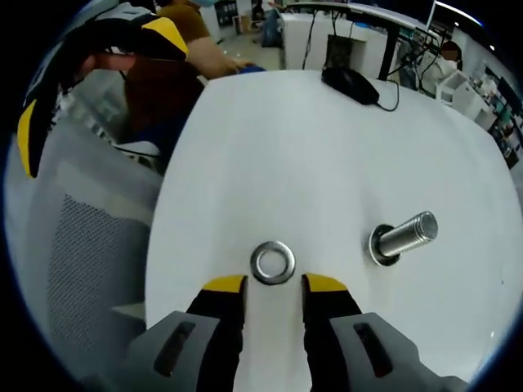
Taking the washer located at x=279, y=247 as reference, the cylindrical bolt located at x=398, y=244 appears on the right side in the photo.
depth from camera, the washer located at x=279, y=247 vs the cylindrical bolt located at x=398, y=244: farther
